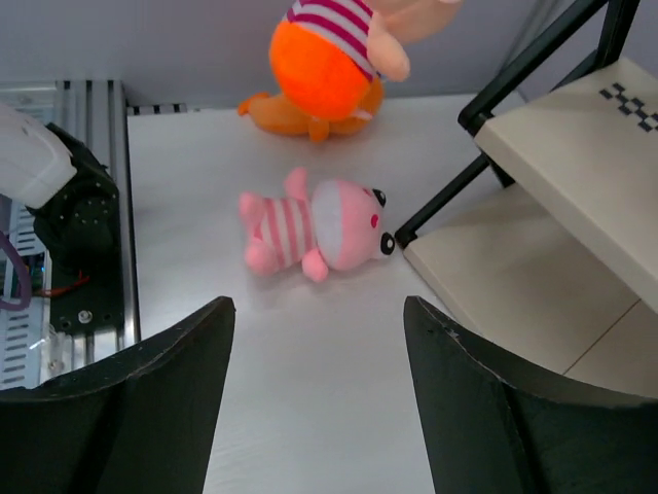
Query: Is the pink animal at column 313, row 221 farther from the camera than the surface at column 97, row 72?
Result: No.
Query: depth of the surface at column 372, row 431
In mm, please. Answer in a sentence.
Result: The distance between the lens and the surface at column 372, row 431 is 419 mm.
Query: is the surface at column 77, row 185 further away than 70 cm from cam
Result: No.
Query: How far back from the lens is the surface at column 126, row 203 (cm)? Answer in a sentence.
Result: Measured from the camera, the surface at column 126, row 203 is 51.0 cm away.
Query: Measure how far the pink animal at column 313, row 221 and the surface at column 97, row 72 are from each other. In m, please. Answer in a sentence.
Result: The segment joining the pink animal at column 313, row 221 and the surface at column 97, row 72 has a length of 0.429 m.
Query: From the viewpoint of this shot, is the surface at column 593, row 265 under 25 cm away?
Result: No.
